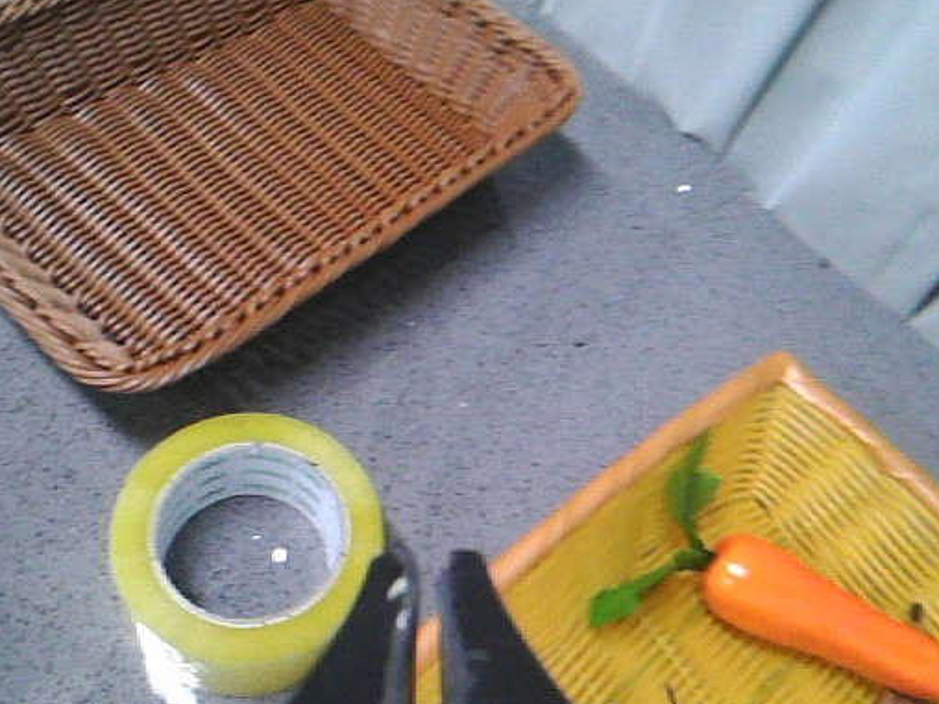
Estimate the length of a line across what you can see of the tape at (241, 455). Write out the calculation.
Physical size ≈ 11.1 cm
Opposite edges: (167, 654), (314, 428)
Size in the image = √((314 − 167)² + (654 − 428)²) = 270 px
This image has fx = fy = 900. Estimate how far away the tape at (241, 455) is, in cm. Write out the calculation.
Distance from the camera = focal length × physical size / size in the image = 900 × 11.1 / 270 = 37.0 cm
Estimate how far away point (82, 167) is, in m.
0.501
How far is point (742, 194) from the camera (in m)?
0.607
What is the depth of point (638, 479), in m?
0.397
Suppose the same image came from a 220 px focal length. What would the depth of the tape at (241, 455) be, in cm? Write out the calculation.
Distance from the camera = focal length × physical size / size in the image = 220 × 11.1 / 270 = 9.0 cm
